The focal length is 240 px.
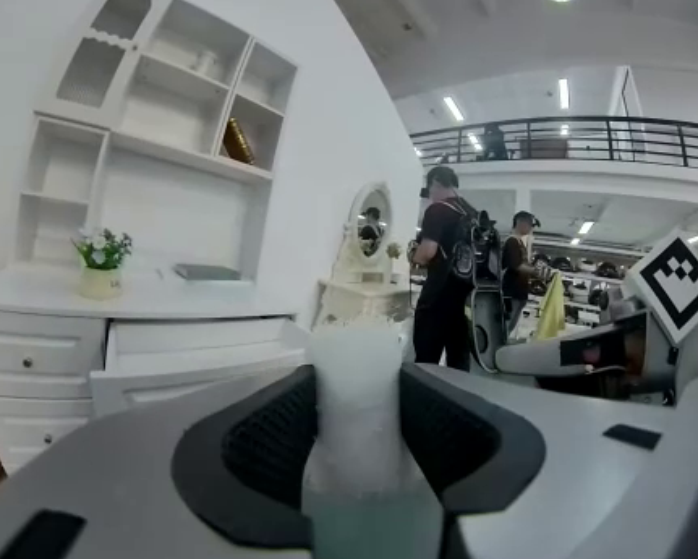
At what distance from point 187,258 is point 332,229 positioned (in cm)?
97.7

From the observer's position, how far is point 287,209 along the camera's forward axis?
140.3 centimetres

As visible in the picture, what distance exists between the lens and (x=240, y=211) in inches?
47.49

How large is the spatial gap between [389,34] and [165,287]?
18.978 ft

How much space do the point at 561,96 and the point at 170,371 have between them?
6076mm

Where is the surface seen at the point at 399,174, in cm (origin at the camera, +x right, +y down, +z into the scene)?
(49.2, -102.9, 221.6)

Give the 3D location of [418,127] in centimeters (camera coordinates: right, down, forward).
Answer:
(158.5, -344.8, 476.9)

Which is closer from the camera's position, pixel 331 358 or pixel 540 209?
pixel 331 358

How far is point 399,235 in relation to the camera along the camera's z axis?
2.38m

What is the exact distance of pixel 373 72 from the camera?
1665 millimetres

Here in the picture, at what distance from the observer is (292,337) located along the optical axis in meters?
0.84

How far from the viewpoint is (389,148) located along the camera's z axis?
2.03 metres

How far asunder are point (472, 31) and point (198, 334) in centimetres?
580.7

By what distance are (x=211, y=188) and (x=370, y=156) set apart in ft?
4.26

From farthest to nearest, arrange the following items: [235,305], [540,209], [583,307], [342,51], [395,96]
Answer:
[395,96], [540,209], [583,307], [342,51], [235,305]

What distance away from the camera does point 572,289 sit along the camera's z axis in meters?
2.88

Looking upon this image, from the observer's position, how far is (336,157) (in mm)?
1586

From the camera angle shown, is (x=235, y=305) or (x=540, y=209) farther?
(x=540, y=209)

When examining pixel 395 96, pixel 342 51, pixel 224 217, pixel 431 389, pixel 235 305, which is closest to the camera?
pixel 431 389

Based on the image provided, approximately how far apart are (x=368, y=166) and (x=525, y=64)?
4385mm

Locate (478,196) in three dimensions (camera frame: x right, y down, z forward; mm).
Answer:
(2391, -1483, 3979)

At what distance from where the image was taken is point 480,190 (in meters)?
3.78
